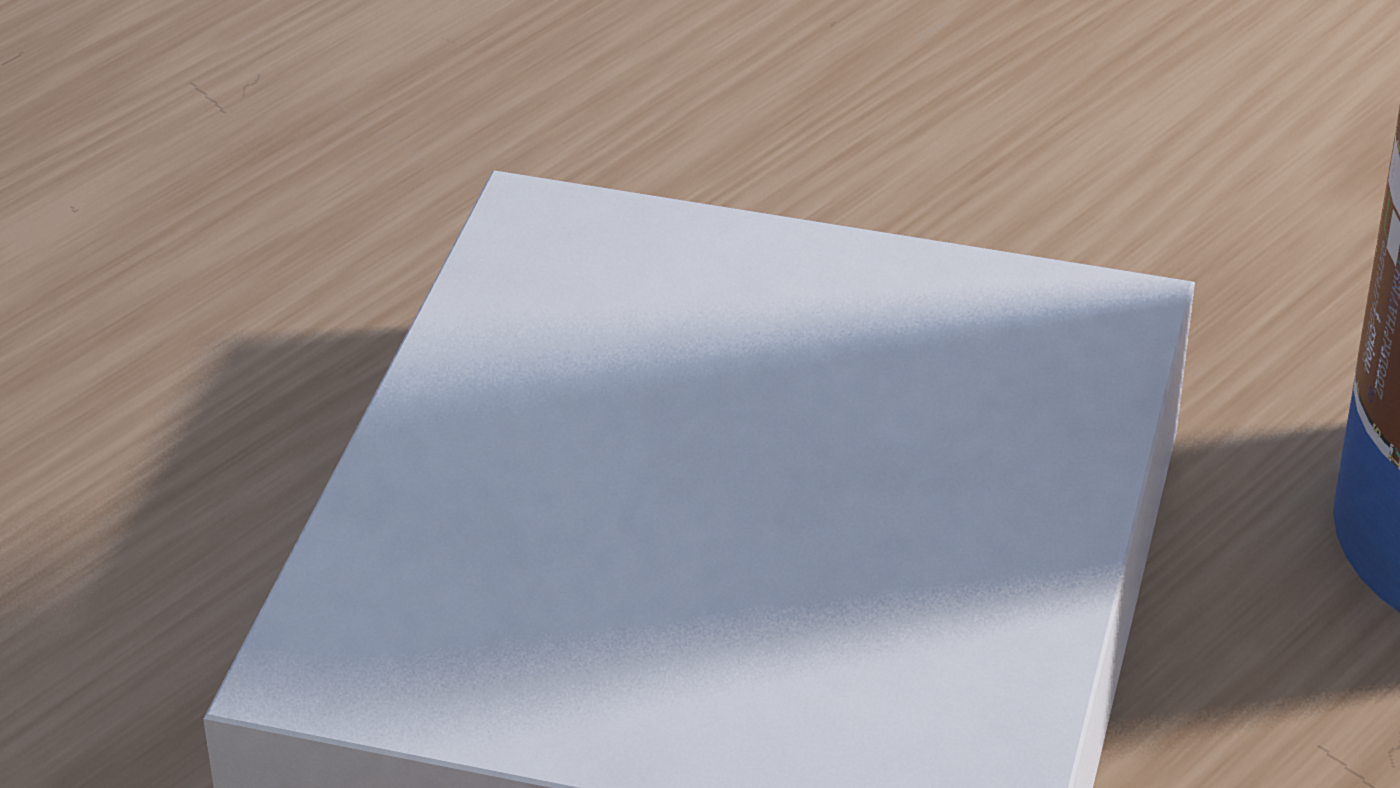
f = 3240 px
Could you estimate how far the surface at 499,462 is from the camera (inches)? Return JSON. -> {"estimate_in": 28.7}
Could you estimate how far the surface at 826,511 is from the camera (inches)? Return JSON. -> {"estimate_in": 28.2}
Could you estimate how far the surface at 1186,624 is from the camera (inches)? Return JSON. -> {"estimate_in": 29.9}
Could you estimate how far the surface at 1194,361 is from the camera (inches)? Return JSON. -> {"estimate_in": 32.8}
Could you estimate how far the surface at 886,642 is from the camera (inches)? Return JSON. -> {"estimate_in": 27.0}
